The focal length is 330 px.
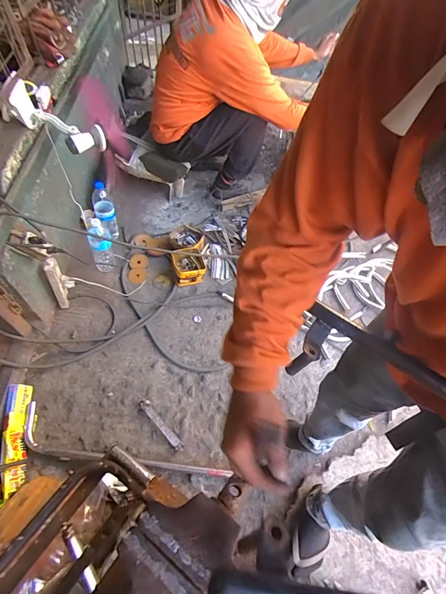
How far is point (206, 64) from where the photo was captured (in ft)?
3.46

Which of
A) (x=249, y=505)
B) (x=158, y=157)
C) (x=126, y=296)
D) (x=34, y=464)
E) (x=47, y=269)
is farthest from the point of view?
(x=158, y=157)

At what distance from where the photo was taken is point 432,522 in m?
0.49

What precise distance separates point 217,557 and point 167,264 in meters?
1.10

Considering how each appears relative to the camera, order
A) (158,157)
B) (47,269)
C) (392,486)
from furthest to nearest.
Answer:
(158,157) → (47,269) → (392,486)

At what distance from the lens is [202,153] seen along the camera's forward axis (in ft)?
4.37

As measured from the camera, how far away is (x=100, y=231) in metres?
1.15

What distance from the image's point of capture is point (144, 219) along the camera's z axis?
1462 mm

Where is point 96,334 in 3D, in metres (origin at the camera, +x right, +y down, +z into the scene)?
(-0.449, 0.133, 1.168)

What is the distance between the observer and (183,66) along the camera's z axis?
1.13m

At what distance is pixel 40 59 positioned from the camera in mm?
1001

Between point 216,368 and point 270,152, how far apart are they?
127.4cm

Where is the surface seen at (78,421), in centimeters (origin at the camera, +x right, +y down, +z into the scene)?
(-44.3, 38.4, 101.1)

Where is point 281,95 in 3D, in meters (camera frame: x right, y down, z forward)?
(0.212, -0.726, 1.184)

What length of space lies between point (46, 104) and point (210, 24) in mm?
566

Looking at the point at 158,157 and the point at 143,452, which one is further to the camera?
the point at 158,157

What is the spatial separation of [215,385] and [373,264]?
80.2 cm

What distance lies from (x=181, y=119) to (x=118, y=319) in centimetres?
79.1

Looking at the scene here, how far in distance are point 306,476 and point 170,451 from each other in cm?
42.1

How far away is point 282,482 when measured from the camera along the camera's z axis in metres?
0.37

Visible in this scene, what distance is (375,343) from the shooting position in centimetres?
40.3

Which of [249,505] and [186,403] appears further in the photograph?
[186,403]
